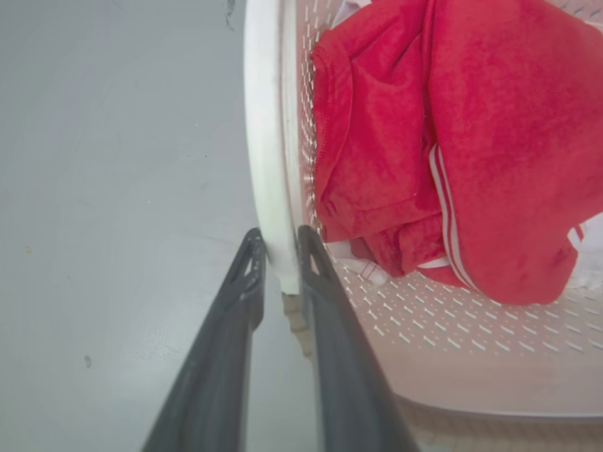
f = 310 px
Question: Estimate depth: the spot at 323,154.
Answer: 20.0 cm

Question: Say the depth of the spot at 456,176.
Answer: 18.6 cm

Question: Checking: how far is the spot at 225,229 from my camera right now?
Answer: 31.2 cm

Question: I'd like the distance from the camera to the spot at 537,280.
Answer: 19.5 cm

